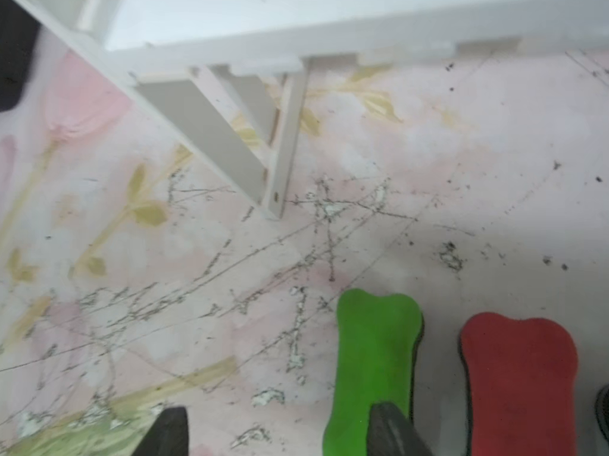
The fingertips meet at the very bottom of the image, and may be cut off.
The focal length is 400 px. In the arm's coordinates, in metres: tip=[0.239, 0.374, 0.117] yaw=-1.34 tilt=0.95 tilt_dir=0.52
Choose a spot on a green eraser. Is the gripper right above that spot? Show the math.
Green eraser: at (372, 361)
Spot straight below the gripper: (349, 413)
Offset right in the image ≈ 0.011 m
Offset up in the image ≈ 0.019 m
Image right, in the arm's axes = (cos(yaw), sin(yaw)) = (cos(-1.34), sin(-1.34)) = (0.229, -0.973)
Image up, in the arm's axes = (-sin(yaw), cos(yaw)) = (0.973, 0.229)
Move = offset right × image right + offset up × image up = 0.011 × (0.229, -0.973) + 0.019 × (0.973, 0.229) = (0.021, -0.006) m
Goal = tip + move = (0.239, 0.374) + (0.021, -0.006) = (0.260, 0.368) m
Length of the move = √(0.021² + (-0.006)²) = 0.022 m
Lined up (within 0.02 m)? 0.022 ≥ 0.02, so no
